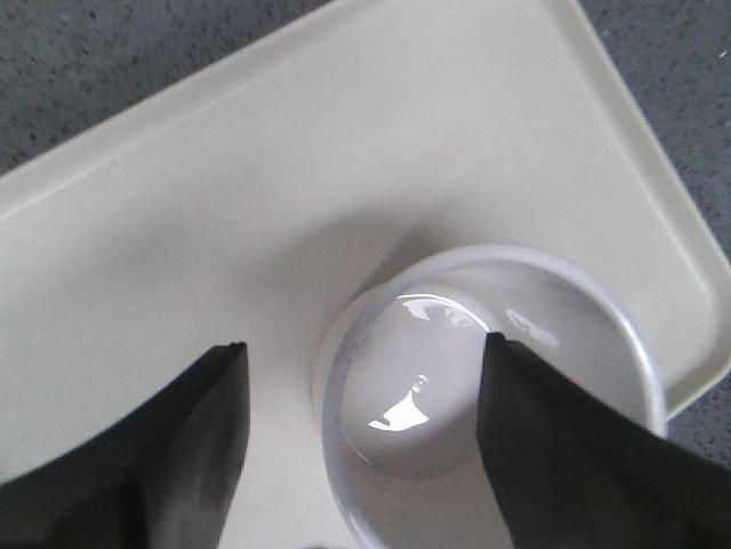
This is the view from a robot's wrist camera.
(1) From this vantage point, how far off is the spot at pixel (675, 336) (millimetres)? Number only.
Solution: 250
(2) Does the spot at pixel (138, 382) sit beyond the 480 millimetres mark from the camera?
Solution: no
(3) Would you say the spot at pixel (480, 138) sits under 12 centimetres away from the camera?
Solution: no
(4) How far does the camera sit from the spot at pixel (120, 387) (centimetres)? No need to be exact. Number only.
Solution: 21
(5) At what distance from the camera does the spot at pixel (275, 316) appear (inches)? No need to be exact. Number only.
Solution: 9
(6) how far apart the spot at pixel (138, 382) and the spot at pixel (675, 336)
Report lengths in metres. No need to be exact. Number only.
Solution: 0.23
